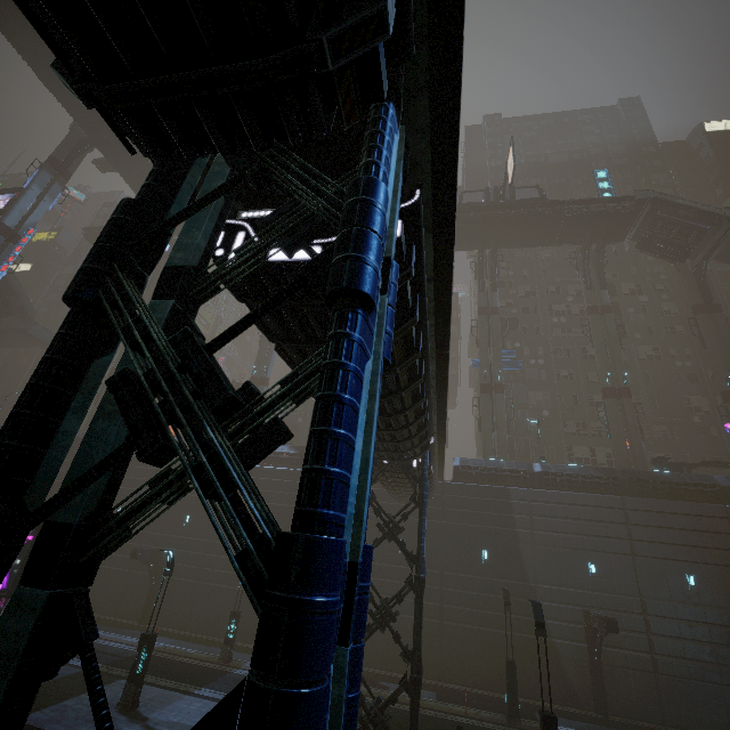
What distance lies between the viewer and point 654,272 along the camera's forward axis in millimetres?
45312

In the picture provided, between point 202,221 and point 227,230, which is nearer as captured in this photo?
point 202,221

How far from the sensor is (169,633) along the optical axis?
991 inches

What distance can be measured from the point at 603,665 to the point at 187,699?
2272cm

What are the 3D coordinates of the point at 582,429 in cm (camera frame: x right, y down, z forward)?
(2327, 690, 3909)

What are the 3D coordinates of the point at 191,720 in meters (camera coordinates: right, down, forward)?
(-6.78, 13.84, 14.22)

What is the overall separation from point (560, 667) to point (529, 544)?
261 inches

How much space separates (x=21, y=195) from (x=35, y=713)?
3933 centimetres

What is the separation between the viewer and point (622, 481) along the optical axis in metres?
26.0

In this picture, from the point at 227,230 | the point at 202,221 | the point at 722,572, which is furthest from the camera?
the point at 722,572

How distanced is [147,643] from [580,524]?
25516 millimetres

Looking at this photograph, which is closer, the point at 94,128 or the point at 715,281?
the point at 94,128

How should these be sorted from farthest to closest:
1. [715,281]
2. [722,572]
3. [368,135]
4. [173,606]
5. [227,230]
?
[715,281] > [173,606] > [722,572] > [227,230] > [368,135]

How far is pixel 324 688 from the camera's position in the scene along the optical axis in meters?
1.81

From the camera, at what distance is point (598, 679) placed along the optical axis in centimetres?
2072

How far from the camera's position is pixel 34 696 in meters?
2.98

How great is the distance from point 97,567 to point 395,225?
4.63 meters

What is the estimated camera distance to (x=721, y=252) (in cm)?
3450

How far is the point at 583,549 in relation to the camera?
24.1 m

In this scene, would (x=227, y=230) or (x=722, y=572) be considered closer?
(x=227, y=230)

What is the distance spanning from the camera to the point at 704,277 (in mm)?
35375

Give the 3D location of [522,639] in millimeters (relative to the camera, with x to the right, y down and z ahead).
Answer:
(9759, 16945, 22547)

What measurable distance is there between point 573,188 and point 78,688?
69574 mm
